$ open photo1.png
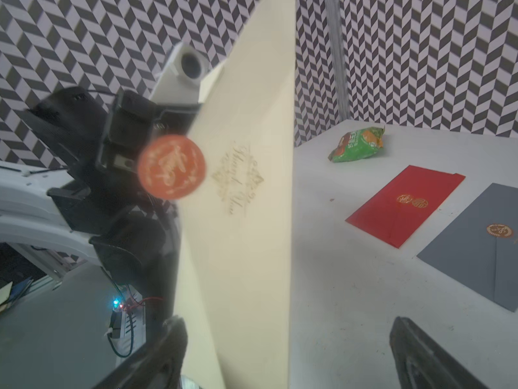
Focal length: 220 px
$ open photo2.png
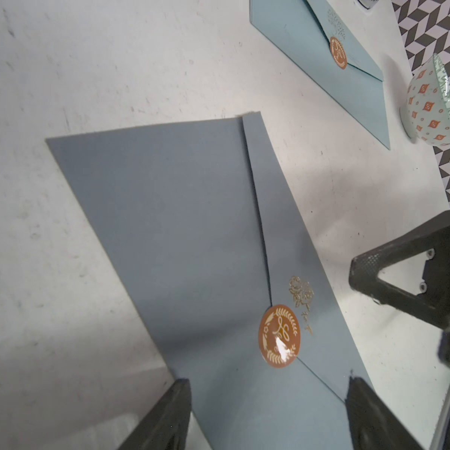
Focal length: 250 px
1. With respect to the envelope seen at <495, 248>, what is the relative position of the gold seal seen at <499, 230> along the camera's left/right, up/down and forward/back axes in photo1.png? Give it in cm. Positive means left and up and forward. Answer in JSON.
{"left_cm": -2.4, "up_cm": 2.1, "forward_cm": 1.8}
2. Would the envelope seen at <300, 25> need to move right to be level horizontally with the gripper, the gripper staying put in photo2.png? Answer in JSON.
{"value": false}
